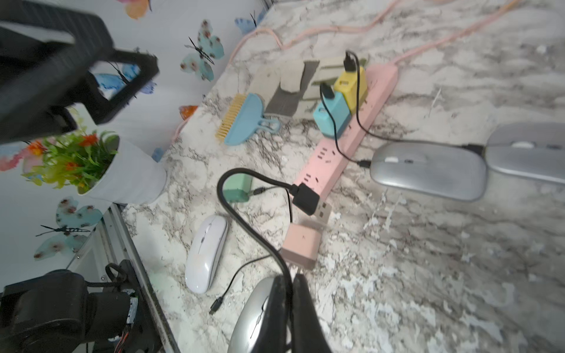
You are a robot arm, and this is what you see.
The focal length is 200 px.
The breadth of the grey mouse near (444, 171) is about 0.058m.
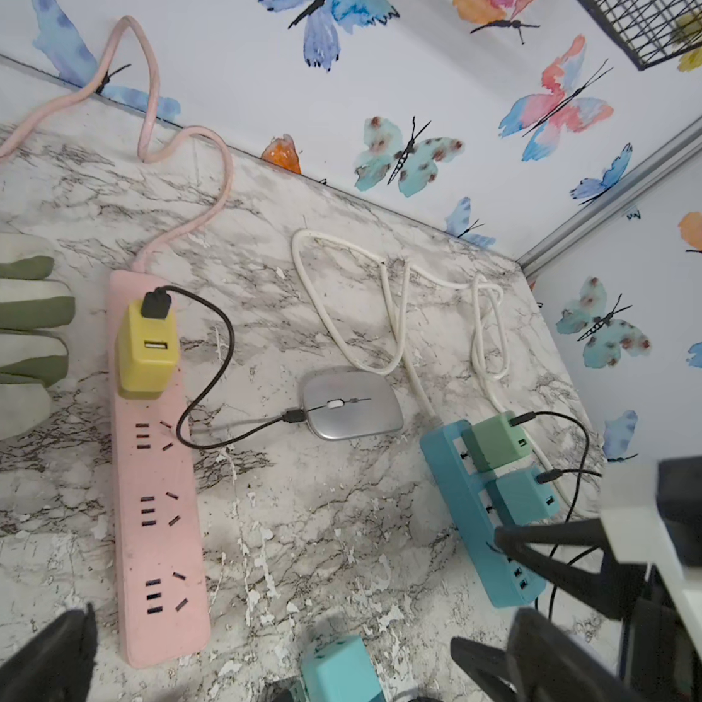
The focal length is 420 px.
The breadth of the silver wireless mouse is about 0.059m.
